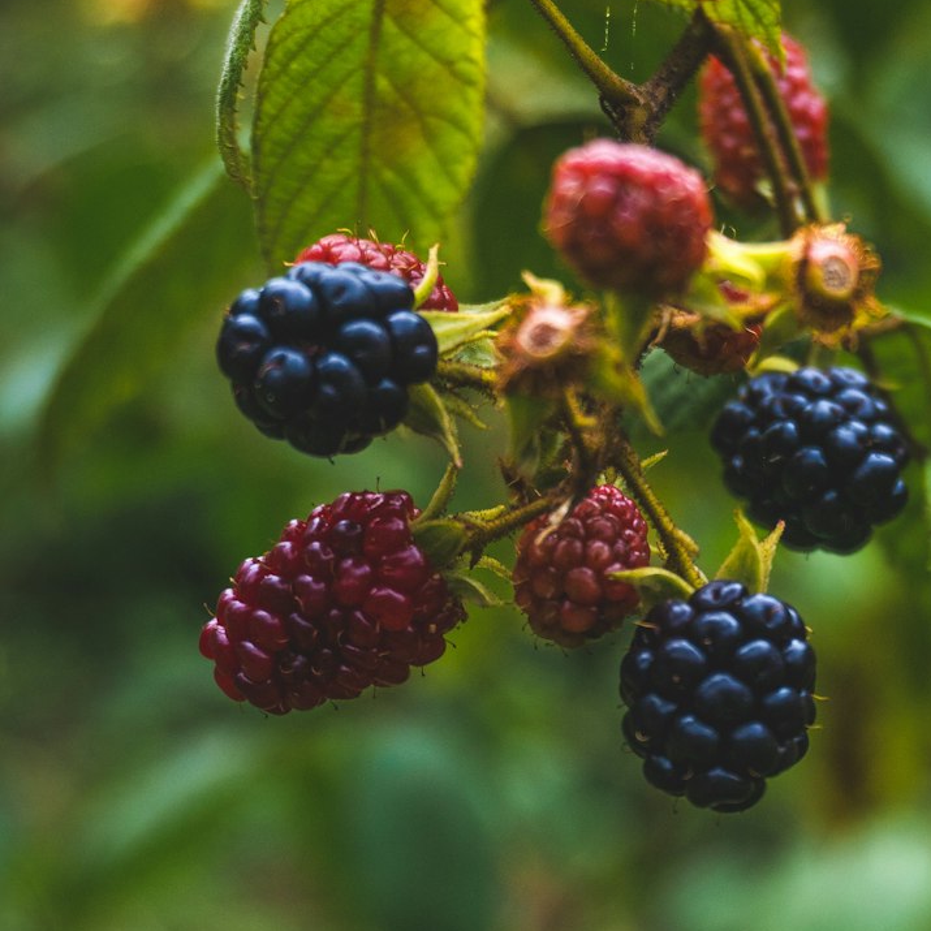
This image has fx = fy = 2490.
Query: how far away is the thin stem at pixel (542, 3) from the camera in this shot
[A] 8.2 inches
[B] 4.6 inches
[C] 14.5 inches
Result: A
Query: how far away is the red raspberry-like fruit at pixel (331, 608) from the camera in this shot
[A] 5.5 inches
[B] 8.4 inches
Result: B
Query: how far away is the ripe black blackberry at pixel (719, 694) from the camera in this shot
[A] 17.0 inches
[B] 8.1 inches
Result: B
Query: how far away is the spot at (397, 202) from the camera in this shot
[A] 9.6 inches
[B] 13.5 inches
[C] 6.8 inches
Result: A
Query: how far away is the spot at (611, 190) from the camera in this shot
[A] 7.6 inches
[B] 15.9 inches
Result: A
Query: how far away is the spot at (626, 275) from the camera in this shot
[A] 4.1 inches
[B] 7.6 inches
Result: B
